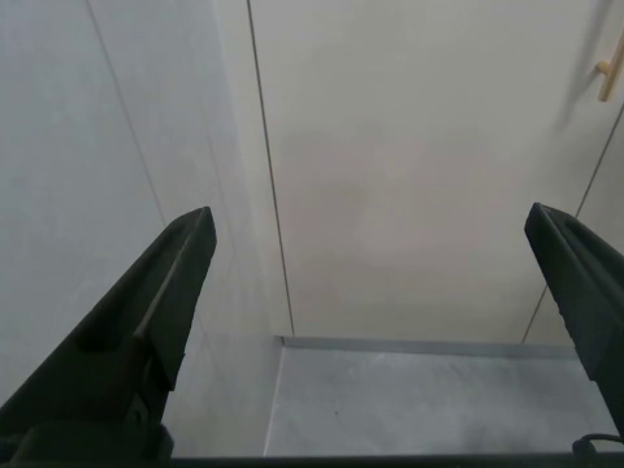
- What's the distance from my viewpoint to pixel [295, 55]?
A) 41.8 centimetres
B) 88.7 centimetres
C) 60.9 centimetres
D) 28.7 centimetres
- A)
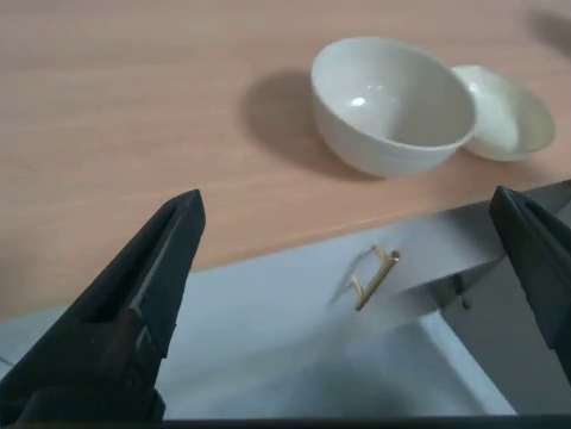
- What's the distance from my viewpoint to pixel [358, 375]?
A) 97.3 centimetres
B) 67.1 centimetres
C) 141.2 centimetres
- A)
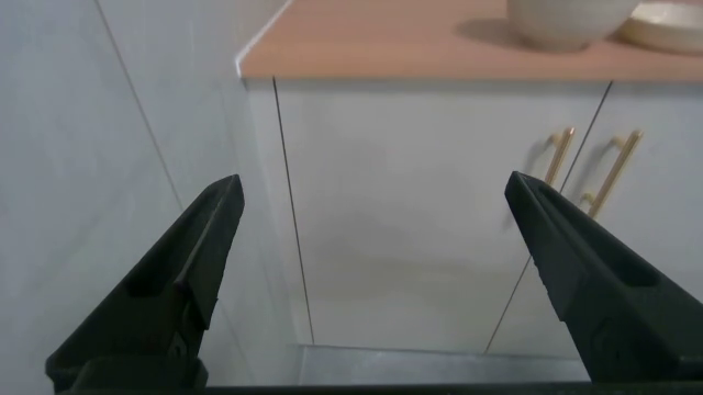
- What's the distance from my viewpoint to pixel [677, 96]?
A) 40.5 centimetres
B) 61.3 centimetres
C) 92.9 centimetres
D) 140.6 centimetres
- A)
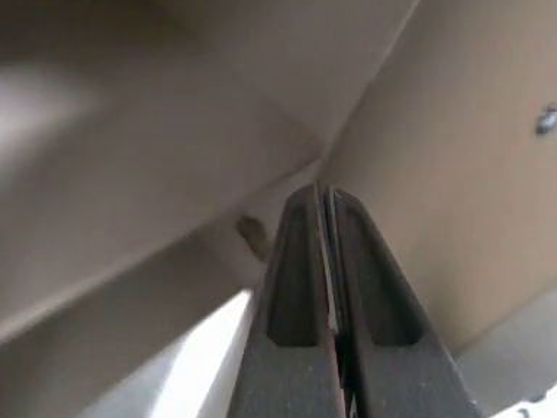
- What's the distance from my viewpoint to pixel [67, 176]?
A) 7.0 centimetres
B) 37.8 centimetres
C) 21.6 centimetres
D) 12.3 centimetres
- B)
